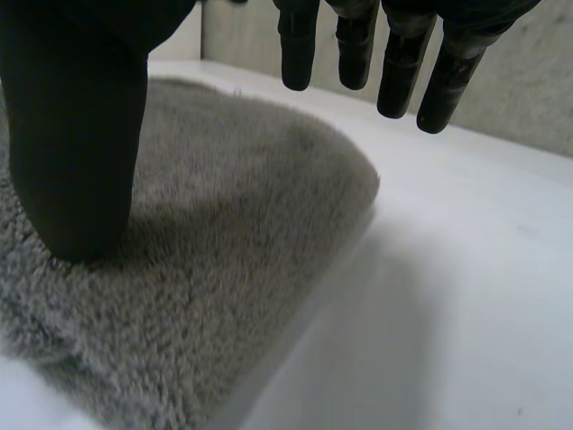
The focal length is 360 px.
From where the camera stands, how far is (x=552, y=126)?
0.51 metres

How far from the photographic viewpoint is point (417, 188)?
14.42 inches

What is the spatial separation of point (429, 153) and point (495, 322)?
0.29 metres

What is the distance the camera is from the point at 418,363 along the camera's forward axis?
18.8cm

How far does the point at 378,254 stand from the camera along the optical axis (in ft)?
0.86

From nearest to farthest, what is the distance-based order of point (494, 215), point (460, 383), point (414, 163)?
1. point (460, 383)
2. point (494, 215)
3. point (414, 163)

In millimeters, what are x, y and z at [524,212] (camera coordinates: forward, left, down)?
(350, -236, -2)

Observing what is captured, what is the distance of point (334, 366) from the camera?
7.10 inches

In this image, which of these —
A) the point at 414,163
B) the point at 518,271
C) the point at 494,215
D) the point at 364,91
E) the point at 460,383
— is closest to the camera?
the point at 460,383

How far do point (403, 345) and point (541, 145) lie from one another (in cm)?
49.1

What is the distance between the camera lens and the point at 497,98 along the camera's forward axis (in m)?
0.54

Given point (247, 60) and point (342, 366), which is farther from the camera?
point (247, 60)

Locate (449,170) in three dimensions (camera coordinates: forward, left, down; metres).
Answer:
(0.419, -0.193, -0.053)

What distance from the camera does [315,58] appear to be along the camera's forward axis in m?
0.70

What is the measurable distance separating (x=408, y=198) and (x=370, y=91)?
0.38 metres

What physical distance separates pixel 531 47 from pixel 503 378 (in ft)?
1.66

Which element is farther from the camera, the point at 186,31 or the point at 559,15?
the point at 186,31

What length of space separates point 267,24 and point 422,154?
49.0 cm

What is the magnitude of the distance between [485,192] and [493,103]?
9.91 inches

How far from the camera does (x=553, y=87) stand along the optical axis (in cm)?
49.9

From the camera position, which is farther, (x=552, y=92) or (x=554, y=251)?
(x=552, y=92)

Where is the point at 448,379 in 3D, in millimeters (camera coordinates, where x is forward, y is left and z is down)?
(181, -82, 84)

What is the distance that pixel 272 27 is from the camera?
2.432 ft
